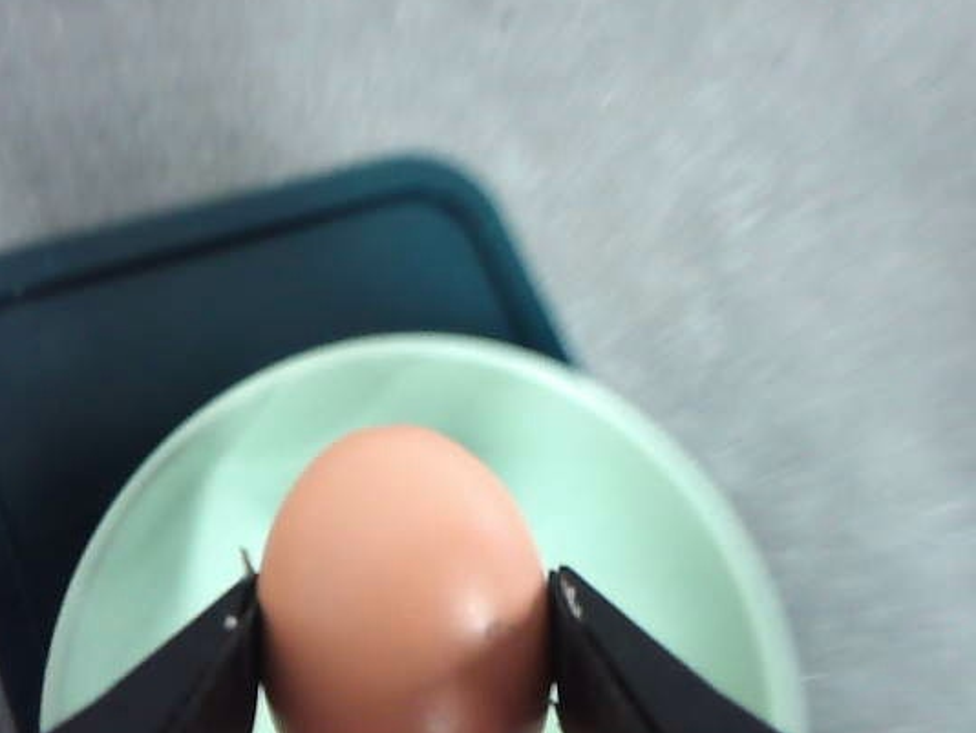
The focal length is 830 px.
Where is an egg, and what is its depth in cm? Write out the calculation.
Position in the image: (401, 582)
Endpoints: (264, 639), (547, 625)
Apparent size = √((547 - 264)² + (639 - 625)²) = 283 px
True size ≈ 3.8 cm
Depth = focal length · true size / apparent size = 830 · 3.8 / 283 = 11.1 cm
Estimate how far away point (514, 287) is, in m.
0.247
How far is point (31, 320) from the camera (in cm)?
21.4
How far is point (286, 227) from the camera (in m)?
0.239
